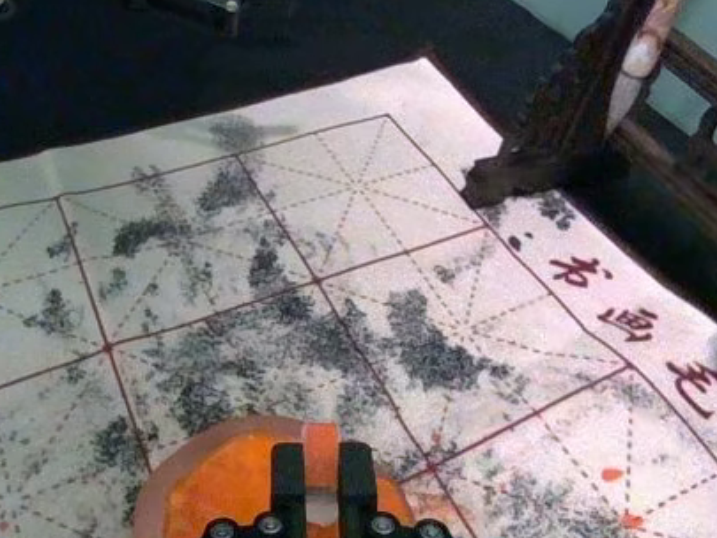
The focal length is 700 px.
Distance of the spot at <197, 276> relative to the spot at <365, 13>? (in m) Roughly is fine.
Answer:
0.27 m.
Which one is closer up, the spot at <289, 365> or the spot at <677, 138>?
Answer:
The spot at <289, 365>.
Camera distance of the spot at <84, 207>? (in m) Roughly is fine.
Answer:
0.34 m.
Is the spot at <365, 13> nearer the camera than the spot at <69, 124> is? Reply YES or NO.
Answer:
NO.
